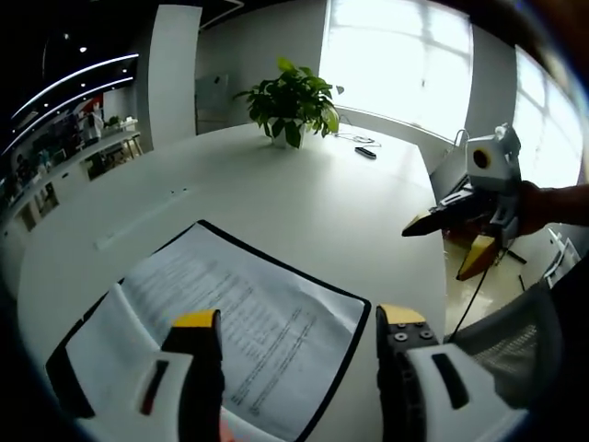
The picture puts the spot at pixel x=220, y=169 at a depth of 0.524 meters.
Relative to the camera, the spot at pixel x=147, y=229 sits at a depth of 0.294 meters.
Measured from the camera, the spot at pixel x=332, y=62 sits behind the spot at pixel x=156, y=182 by 1.251 meters.
